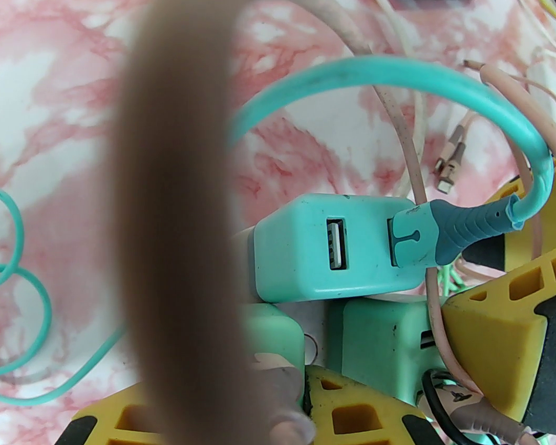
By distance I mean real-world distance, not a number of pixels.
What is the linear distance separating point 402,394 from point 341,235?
0.166ft

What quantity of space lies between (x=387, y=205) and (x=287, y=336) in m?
0.04

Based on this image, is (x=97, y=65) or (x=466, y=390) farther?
(x=97, y=65)

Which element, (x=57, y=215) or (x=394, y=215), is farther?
(x=57, y=215)

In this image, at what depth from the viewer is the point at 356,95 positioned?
0.601 ft

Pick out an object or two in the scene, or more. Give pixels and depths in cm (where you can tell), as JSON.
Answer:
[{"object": "pink connector", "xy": [285, 399]}, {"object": "teal USB charger", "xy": [309, 252], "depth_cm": 8.3}, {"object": "teal-and-blue plug", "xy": [424, 239], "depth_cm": 8.1}]

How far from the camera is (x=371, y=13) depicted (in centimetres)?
19.9

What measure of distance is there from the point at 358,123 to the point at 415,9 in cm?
13.1

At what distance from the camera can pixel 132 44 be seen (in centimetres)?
14.7

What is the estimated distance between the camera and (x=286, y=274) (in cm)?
8.8

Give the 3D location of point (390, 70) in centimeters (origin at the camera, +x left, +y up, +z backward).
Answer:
(-2.3, 3.0, -6.3)

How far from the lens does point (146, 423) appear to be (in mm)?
68

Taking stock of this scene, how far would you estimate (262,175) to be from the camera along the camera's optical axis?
16.0 cm

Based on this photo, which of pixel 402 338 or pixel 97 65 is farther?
pixel 97 65

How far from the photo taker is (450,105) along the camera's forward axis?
0.21m

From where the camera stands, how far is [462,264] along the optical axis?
0.19 meters

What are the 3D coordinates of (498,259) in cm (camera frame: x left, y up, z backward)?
(-9.2, -1.6, -12.4)

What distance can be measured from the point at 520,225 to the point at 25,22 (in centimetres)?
22.8
